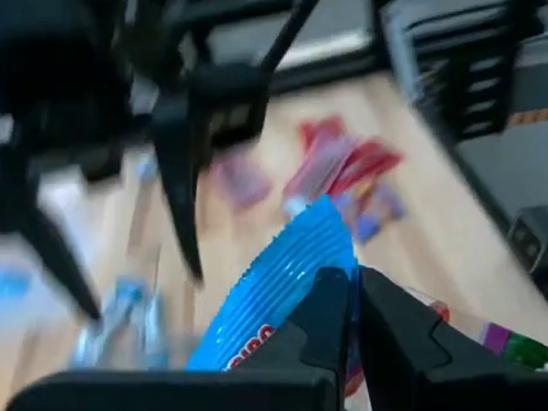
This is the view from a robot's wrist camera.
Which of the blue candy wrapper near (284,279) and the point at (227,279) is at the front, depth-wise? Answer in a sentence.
Comparing the blue candy wrapper near (284,279) with the point at (227,279), the nearer to the camera is the blue candy wrapper near (284,279).
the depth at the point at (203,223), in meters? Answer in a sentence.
The point at (203,223) has a depth from the camera of 0.507m.
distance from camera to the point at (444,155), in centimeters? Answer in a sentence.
The point at (444,155) sits 49.3cm from the camera.
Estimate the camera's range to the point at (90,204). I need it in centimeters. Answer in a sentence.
The camera is separated from the point at (90,204) by 58.9cm.
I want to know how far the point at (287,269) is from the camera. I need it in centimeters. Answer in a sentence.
The distance from the camera to the point at (287,269) is 11.2cm.
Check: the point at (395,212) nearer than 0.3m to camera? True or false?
False
